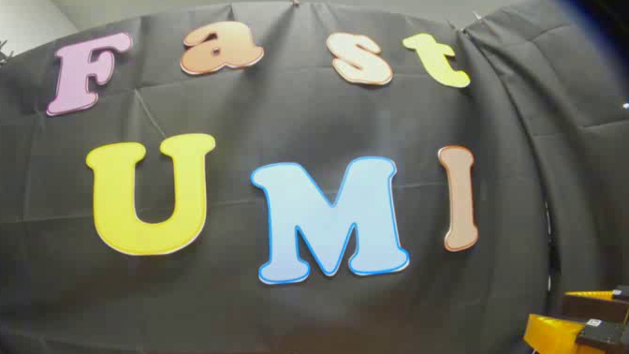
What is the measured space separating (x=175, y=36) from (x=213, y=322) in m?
1.036

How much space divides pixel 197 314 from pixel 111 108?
716 mm

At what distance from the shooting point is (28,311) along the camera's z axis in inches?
17.63

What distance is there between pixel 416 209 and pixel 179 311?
2.140 feet

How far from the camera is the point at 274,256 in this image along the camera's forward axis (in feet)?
2.244

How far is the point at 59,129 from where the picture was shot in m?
0.656

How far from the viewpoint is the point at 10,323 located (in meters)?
0.408

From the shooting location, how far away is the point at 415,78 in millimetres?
861

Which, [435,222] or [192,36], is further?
[192,36]

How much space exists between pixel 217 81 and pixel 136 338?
2.791 ft

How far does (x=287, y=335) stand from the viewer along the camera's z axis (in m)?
0.637

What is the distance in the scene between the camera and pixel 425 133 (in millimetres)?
796

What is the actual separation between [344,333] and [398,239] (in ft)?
0.960

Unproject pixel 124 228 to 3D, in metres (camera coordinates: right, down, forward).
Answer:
(-0.462, 0.133, 0.614)

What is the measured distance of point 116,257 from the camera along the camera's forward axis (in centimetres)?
58.4

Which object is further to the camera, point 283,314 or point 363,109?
point 363,109

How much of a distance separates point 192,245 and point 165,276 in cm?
11.1

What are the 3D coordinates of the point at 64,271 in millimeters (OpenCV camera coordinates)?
(-627, 258, 527)

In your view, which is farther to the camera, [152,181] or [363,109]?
[363,109]

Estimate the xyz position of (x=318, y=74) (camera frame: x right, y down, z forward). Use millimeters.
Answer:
(34, -351, 871)

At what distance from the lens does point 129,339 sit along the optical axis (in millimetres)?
524
